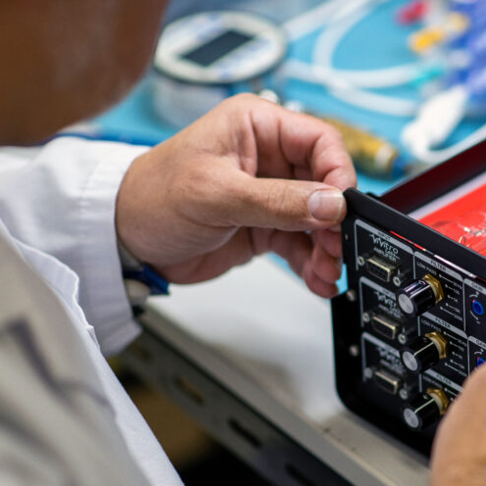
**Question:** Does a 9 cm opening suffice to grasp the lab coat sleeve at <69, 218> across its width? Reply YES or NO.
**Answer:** NO

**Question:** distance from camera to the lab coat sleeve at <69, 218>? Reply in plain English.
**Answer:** The depth of the lab coat sleeve at <69, 218> is 97.8 cm.

